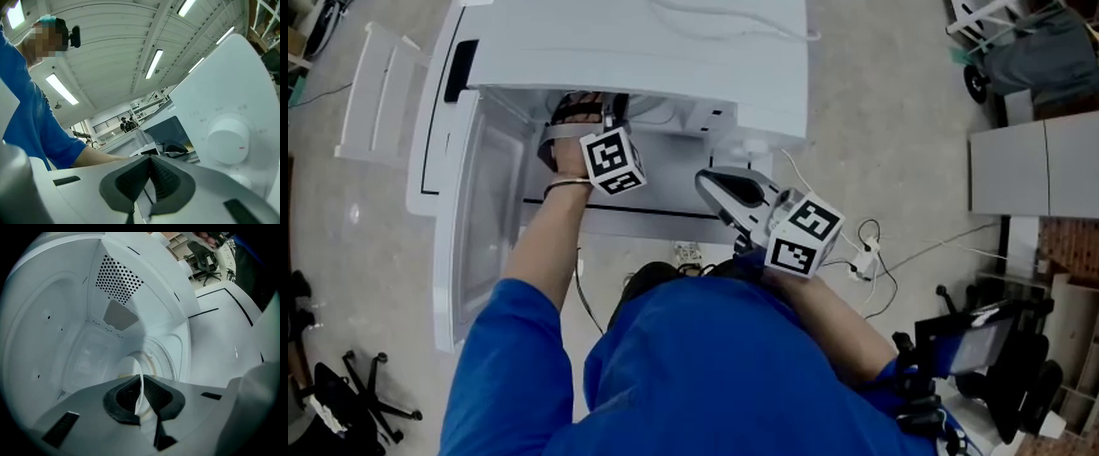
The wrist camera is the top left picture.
Looking at pixel (95, 93) and pixel (183, 75), the one further back is pixel (183, 75).
Between pixel (83, 114) and pixel (136, 44), the one closer to the camera is pixel (136, 44).
Pixel (145, 100) has a depth from the camera of three hundred eighty-six centimetres.
The distance from pixel (183, 75) to pixel (95, 93) is four hundred forty-nine centimetres.
The depth of pixel (136, 115) is three hundred fifteen centimetres.
In camera coordinates, pixel (175, 69) has a depth of three hundred thirty-two centimetres.
Measured point to point, pixel (175, 69) and pixel (145, 100) are two hundred ten centimetres apart.
